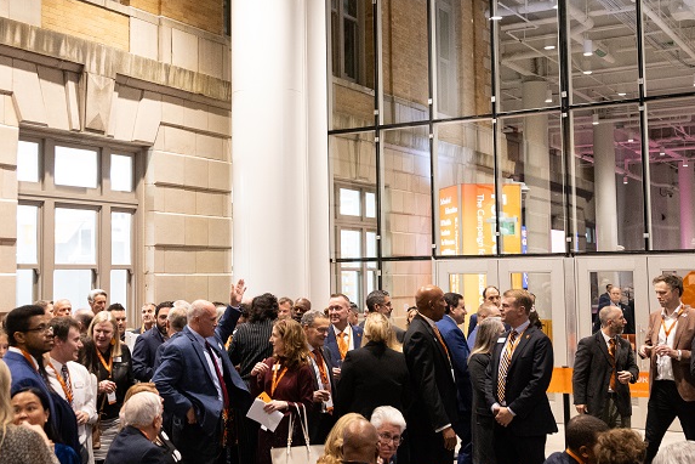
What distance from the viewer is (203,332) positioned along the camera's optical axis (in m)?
6.61

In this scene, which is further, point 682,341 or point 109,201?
point 109,201

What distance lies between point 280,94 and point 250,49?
76 cm

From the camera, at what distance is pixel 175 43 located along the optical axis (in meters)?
13.5

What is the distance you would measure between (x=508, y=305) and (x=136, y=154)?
294 inches

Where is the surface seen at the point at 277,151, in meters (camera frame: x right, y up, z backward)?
(-1.01, 1.15, -13.52)

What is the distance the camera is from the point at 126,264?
1293cm

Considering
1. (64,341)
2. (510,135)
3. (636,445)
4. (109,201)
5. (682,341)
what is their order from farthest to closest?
1. (510,135)
2. (109,201)
3. (682,341)
4. (64,341)
5. (636,445)

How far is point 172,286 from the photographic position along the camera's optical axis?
13296 mm

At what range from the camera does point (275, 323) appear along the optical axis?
678 centimetres

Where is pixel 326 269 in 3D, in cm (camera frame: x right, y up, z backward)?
(-32, -56, -1450)

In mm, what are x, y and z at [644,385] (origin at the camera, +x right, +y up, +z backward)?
(4020, -2076, -13267)

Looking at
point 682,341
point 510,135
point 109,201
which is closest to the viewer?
point 682,341

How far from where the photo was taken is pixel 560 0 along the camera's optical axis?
14.6 metres

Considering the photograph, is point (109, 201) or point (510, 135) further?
point (510, 135)

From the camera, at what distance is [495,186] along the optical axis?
15.0m

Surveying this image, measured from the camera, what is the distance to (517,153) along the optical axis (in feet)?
48.9

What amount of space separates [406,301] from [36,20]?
24.1 ft

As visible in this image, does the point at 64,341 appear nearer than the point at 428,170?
Yes

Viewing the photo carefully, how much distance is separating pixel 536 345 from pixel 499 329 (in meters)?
0.55

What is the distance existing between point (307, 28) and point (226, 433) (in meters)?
8.36

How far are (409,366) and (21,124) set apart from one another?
6472mm

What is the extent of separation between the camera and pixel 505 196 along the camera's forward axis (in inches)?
584
